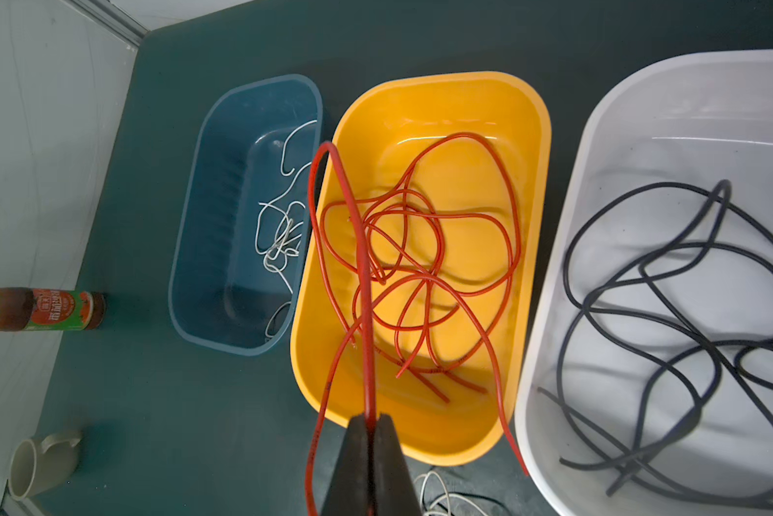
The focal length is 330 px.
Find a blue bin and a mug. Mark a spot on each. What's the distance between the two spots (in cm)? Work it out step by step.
Blue bin: at (225, 294), depth ≈ 38.5 cm
Mug: at (43, 465), depth ≈ 41.5 cm
Difference in the image plane ≈ 31.9 cm
Depth difference = 41.5 - 38.5 = 3.0 cm
Distance = √(difference in the image plane² + depth difference²) = √(31.9² + 3.0²) = 32.0 cm
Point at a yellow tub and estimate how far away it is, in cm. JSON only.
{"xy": [408, 112], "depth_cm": 29.7}
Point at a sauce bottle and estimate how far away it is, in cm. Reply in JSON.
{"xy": [7, 308], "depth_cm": 39.6}
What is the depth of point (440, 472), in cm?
26.0
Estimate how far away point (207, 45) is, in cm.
52.3
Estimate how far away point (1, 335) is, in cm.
49.3
